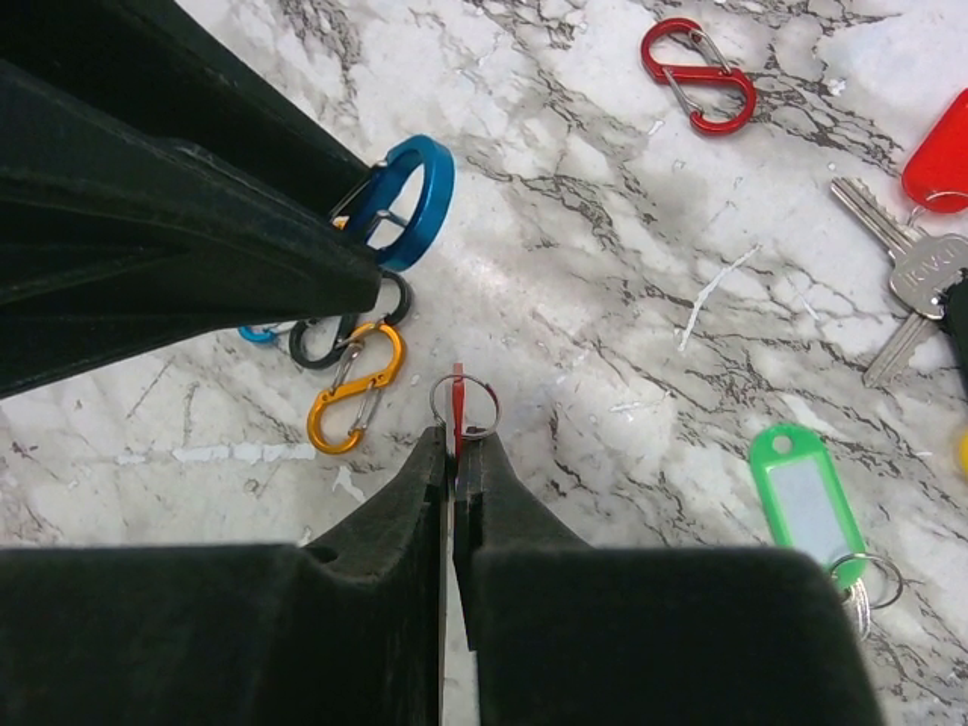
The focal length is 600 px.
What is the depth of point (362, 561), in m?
0.070
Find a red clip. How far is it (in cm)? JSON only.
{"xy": [720, 74], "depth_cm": 20.2}
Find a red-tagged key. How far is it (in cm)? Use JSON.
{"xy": [935, 173], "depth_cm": 17.9}
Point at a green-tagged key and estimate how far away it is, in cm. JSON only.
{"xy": [802, 492], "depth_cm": 17.5}
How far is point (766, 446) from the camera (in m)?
0.181
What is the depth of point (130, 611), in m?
0.032
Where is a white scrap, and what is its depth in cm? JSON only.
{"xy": [714, 283], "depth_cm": 19.5}
